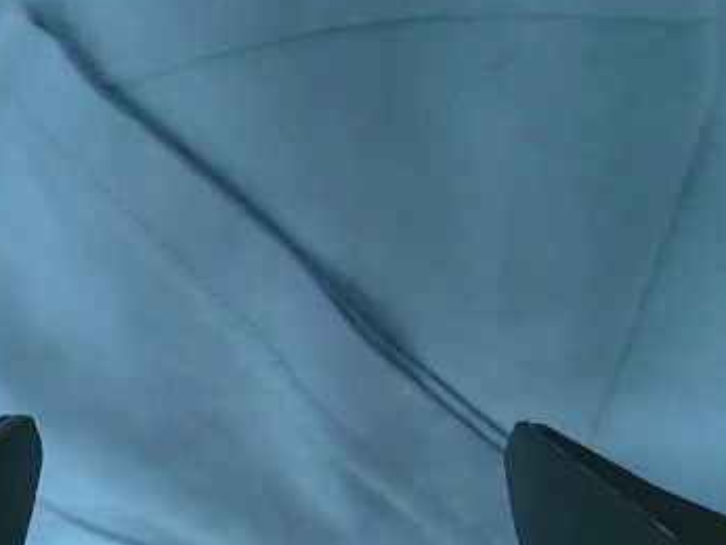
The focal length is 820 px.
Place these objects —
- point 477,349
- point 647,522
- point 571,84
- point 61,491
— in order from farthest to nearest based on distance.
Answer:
point 61,491 → point 477,349 → point 571,84 → point 647,522

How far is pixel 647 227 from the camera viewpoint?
0.538 ft

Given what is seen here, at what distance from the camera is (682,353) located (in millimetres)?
171

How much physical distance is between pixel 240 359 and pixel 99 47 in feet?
0.26

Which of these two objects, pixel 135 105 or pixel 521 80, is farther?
pixel 135 105

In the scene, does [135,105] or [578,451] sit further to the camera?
[135,105]

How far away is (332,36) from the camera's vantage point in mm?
166

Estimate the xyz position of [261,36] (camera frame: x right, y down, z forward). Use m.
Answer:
(-0.021, -0.048, 0.170)

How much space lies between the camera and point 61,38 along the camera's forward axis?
7.15 inches

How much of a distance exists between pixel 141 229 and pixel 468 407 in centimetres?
8.8

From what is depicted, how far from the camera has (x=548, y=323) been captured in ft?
0.58

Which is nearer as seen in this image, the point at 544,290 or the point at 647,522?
the point at 647,522

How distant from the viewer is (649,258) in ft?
0.54

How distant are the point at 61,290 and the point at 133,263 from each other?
0.97 inches

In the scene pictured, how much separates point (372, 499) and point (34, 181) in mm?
116

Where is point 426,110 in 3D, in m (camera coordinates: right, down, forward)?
(0.012, -0.032, 0.167)

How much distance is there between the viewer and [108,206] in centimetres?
19.4

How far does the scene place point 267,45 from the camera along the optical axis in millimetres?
170

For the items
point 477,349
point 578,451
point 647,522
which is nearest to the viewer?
point 647,522

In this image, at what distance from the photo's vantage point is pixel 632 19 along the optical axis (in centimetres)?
15.2

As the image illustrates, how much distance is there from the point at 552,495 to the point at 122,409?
132 mm

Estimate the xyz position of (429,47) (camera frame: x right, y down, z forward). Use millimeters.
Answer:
(12, -43, 162)
